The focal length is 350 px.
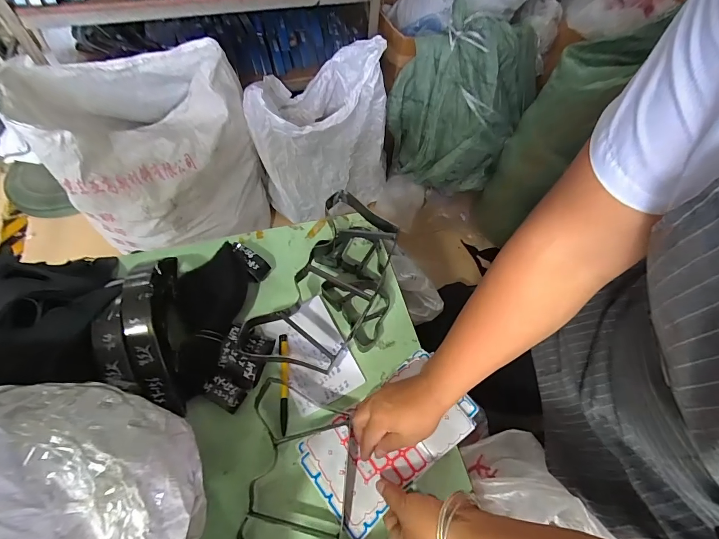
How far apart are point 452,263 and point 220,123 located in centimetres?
101.7

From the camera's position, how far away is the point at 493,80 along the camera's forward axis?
125.6cm

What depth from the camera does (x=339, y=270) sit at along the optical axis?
0.61 metres

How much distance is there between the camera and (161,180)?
41.41 inches

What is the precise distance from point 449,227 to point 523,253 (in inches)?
49.41

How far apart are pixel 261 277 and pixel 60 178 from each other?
74.4 centimetres

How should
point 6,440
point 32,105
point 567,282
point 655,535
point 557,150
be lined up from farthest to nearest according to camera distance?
point 557,150 > point 32,105 > point 655,535 > point 567,282 > point 6,440

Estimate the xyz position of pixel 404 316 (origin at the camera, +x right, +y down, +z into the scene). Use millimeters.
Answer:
(73, 76, 575)

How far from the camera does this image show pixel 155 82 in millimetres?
1086

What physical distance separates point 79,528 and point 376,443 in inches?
11.40

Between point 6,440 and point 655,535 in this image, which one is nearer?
point 6,440

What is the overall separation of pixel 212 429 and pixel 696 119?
0.56 m

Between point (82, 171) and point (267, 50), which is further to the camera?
point (267, 50)

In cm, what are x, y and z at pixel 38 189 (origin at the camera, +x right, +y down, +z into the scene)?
(-122.5, -30.5, 135.4)

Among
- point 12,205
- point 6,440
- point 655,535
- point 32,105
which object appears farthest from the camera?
point 12,205

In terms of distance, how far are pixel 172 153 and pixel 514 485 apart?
44.69 inches

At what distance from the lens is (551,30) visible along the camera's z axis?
1342mm

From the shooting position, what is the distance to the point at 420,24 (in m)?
1.39

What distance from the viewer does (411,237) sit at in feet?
5.01

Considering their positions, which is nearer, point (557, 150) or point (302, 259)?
point (302, 259)

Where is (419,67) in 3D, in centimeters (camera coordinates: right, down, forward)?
(21.6, -72.3, 127.2)

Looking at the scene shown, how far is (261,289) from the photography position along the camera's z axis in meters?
0.58

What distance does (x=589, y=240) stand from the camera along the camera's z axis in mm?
284
